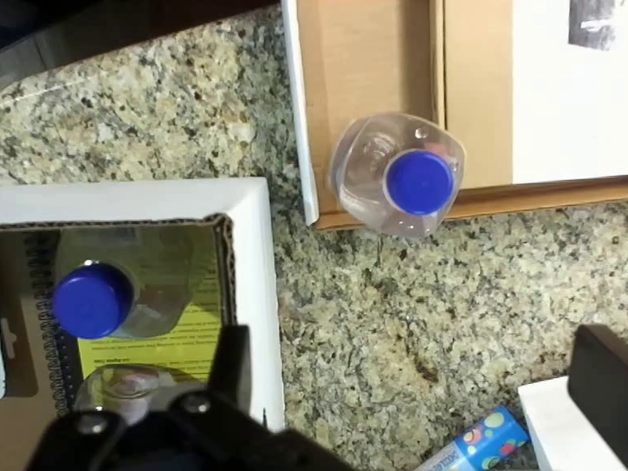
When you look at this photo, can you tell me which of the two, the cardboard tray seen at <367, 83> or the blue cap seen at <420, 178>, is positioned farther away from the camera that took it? the cardboard tray
